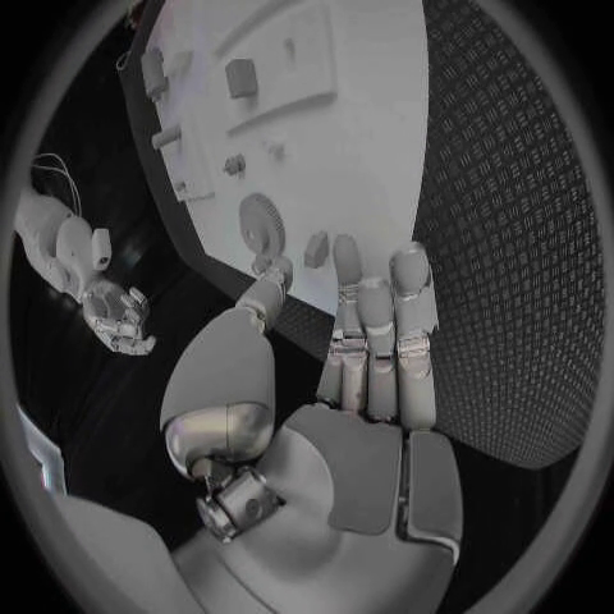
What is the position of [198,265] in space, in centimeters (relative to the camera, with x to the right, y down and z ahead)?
(-32.9, -9.8, 44.9)

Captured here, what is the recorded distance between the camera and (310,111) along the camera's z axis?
84 mm

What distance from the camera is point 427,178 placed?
0.08 m

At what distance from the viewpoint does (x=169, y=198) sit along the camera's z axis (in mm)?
319

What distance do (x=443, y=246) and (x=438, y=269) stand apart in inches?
0.58

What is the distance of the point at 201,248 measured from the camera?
359 millimetres

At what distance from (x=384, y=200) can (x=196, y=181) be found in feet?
0.77

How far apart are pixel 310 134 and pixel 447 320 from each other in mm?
151

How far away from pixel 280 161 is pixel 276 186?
0.02 metres

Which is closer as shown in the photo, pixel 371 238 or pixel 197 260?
pixel 371 238

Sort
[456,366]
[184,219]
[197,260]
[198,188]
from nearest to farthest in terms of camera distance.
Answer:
[456,366]
[198,188]
[184,219]
[197,260]

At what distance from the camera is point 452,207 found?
0.07 meters

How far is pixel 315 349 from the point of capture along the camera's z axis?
0.28 metres

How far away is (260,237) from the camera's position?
16.2cm

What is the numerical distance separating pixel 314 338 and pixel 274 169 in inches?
7.50

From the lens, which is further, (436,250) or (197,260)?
(197,260)

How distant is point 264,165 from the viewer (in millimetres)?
128

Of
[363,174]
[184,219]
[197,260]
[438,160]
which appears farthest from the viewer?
[197,260]

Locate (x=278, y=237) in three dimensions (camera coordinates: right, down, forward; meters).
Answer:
(-0.030, -0.053, 0.159)

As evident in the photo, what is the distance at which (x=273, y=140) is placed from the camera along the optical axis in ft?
0.36

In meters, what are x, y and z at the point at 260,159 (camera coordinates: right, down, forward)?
(-0.042, -0.102, 0.126)

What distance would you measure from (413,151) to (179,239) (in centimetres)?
60.9

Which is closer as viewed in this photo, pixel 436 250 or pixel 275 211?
pixel 436 250
